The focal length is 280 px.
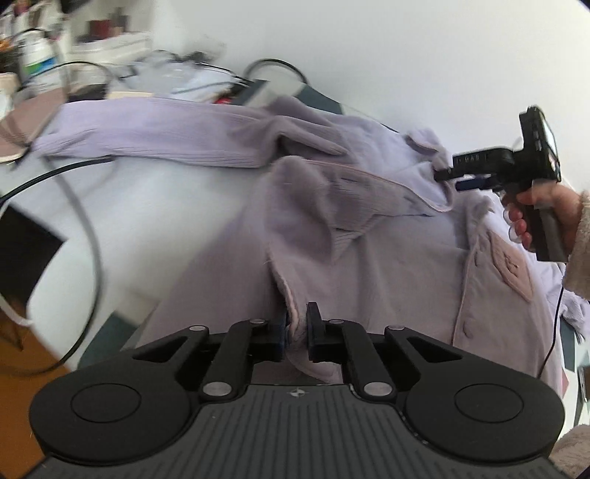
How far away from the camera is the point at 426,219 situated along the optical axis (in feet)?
1.143

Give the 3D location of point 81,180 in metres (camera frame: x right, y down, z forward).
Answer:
(-0.233, -0.068, 0.226)

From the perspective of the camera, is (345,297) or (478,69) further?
(478,69)

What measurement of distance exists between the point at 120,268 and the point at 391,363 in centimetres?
22.1

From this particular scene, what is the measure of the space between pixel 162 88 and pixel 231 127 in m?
0.221

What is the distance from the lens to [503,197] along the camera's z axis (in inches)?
11.27

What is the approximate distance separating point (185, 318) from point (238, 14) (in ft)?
1.927

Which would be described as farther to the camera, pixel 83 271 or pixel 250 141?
pixel 250 141

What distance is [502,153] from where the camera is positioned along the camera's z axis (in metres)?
0.244

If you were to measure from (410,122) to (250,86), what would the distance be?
0.339 meters

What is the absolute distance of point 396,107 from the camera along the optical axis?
0.503 m

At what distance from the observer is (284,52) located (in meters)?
0.476

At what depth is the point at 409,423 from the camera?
48 millimetres

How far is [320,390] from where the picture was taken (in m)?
0.062

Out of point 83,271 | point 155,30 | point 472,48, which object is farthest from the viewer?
point 155,30

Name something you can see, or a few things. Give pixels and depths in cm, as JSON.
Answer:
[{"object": "pink pocket", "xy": [511, 265], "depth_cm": 34.5}]

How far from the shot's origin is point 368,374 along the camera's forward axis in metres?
0.067

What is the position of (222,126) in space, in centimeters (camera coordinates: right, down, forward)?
(-9.5, -14.8, 32.4)
